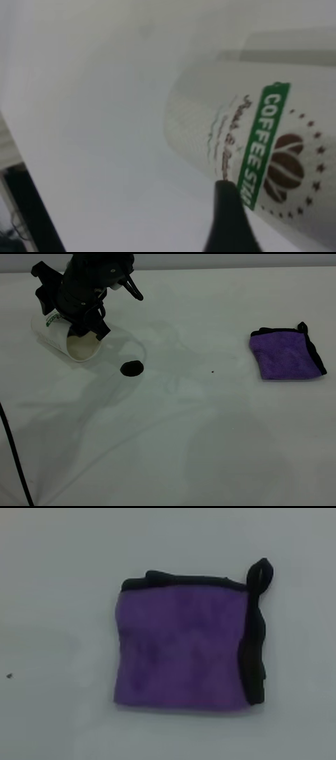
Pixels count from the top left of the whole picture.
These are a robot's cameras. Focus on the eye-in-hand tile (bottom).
Q: width check, the rag @ 180,659 vs 5.5 cm: is it wider
[A] Yes [B] No
A: [A]
Q: How much distance separates the camera from the rag @ 180,659?
[A] 106.0 cm [B] 57.8 cm [C] 194.4 cm
A: [B]
